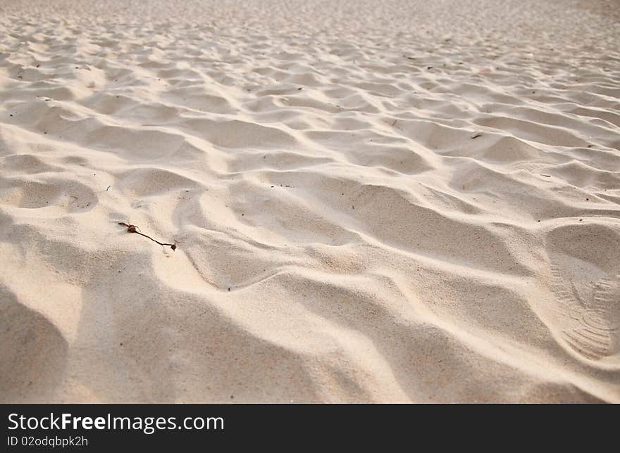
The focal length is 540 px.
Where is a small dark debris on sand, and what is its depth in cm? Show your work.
Pixel: (136, 231)
Edge pixels: (118, 222), (175, 249)
Size in pixels = sqrt((175 - 118)**2 + (249 - 222)**2) = 63 px
Actual size ~ 10.0 cm
Distance from the camera = focal length * actual size / size in pixels = 540 * 10.0 / 63 = 85.7 cm
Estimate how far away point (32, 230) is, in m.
0.83
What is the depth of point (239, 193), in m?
1.00
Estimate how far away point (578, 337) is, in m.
0.72
